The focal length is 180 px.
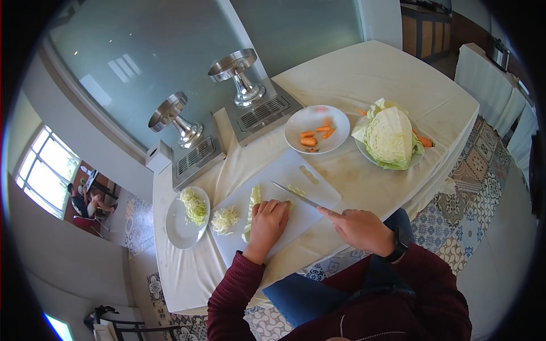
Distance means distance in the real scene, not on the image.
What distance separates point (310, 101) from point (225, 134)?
0.360 m

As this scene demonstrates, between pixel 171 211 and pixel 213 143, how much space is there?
31.2cm

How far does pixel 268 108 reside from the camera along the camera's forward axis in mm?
634

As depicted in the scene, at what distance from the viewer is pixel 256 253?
35.4 centimetres

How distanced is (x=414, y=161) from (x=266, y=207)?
411 mm

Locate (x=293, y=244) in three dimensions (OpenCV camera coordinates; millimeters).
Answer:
(42, 166, 397)

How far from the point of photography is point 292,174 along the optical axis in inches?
19.07

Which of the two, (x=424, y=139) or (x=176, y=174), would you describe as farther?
(x=176, y=174)

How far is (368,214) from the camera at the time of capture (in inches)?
11.54

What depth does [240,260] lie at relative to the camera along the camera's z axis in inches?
14.03

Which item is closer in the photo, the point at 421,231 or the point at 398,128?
the point at 398,128

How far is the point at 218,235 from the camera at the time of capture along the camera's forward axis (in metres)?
0.468

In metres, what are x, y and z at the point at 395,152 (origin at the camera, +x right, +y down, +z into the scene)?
(0.287, -0.055, 0.348)

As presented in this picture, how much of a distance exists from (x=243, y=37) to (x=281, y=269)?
3.251 feet

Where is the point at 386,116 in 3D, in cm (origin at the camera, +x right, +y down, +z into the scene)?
(26.9, -14.3, 34.6)

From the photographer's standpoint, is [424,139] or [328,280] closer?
[424,139]

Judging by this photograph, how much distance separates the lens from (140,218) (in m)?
1.868

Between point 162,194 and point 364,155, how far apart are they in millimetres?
830

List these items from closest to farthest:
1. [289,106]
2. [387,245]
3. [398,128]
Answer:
[387,245] → [398,128] → [289,106]

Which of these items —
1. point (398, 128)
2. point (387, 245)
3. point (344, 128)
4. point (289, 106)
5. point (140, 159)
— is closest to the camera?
point (387, 245)

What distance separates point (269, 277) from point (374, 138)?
433 millimetres

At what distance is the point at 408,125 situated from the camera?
0.352 m

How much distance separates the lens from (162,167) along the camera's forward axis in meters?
0.748
